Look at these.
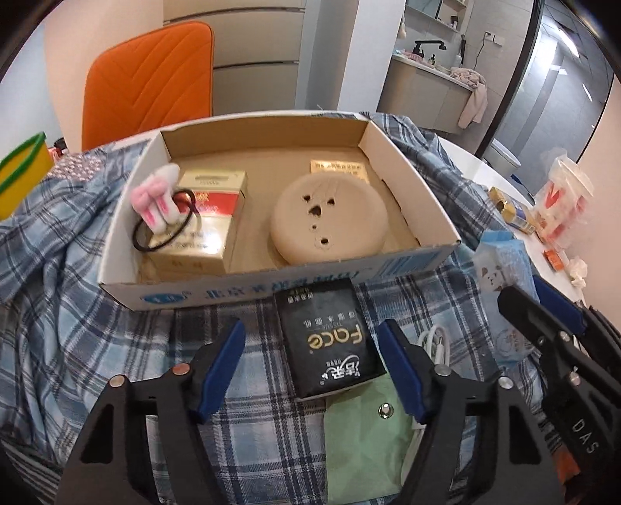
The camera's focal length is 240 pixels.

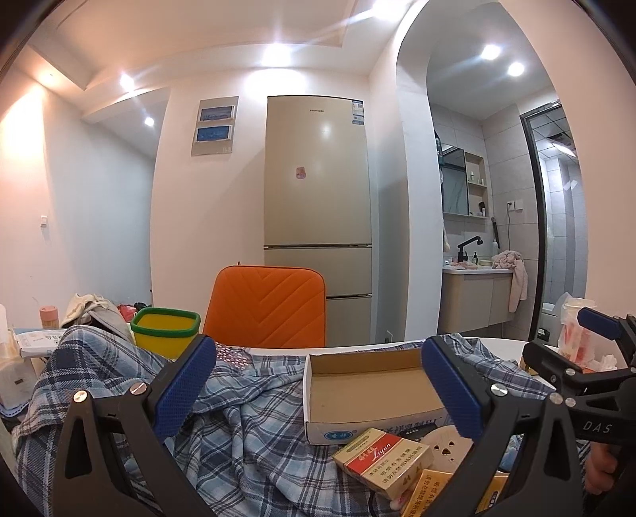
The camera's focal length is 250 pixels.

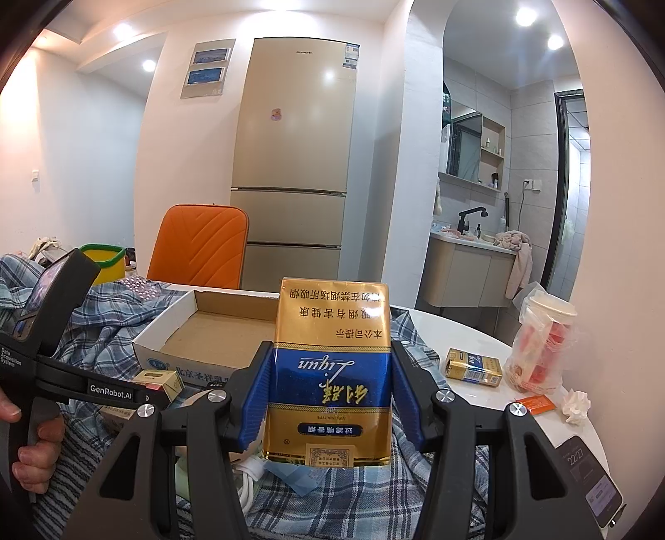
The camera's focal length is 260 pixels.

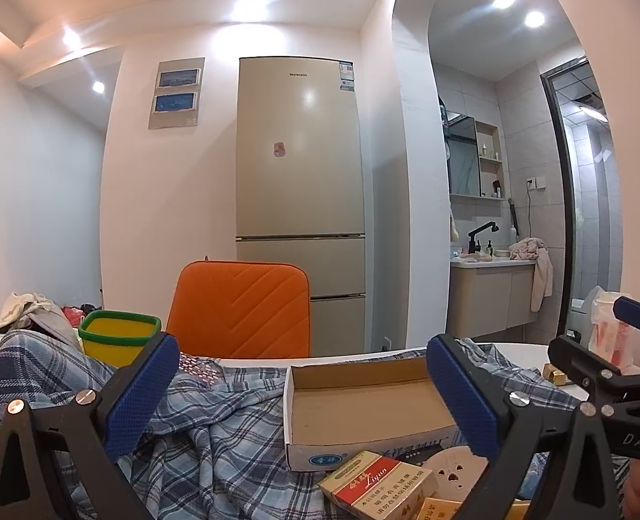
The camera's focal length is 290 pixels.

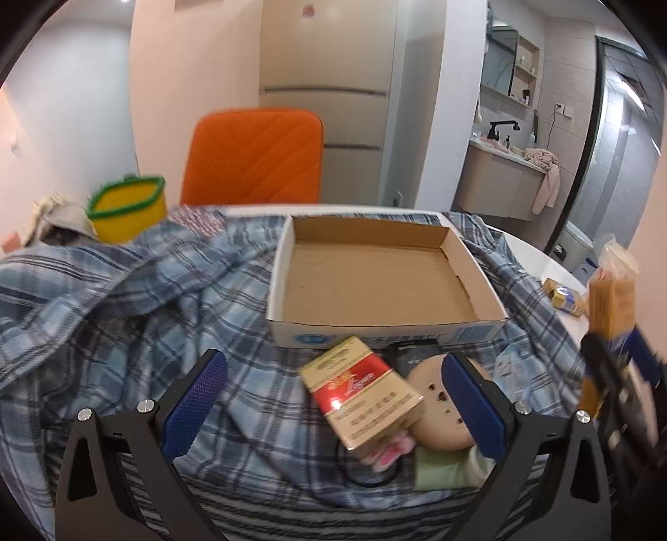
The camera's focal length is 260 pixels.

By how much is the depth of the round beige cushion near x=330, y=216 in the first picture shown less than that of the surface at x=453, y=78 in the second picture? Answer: 1142 millimetres.
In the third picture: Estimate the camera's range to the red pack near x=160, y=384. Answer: 187 millimetres.
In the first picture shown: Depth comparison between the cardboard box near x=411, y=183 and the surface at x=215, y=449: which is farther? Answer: The cardboard box near x=411, y=183.
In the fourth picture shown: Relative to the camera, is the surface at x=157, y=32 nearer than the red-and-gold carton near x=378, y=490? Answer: No.
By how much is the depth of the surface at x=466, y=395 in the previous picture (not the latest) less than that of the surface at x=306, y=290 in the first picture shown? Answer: 58 millimetres.
